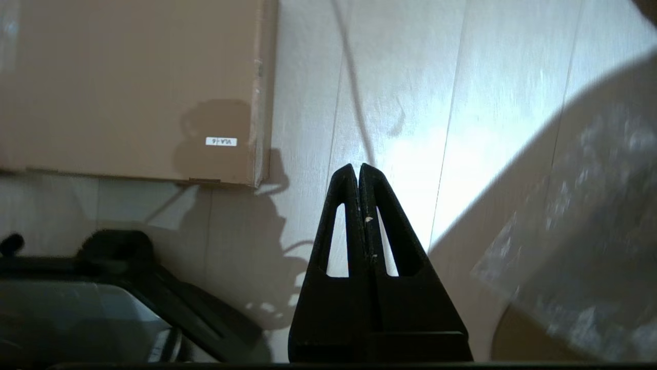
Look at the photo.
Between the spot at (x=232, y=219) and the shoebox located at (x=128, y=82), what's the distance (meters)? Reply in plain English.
From the spot at (x=232, y=219) to the shoebox located at (x=128, y=82) it is 0.284 m.
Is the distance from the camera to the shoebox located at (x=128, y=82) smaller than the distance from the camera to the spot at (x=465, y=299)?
Yes.
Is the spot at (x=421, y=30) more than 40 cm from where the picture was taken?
Yes.
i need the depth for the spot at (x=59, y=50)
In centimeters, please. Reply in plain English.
The camera sees the spot at (x=59, y=50) at a depth of 45.0 cm.
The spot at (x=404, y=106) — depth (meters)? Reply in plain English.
Relative to the camera, the spot at (x=404, y=106) sits at a depth of 0.646 m.
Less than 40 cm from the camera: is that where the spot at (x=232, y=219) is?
No.
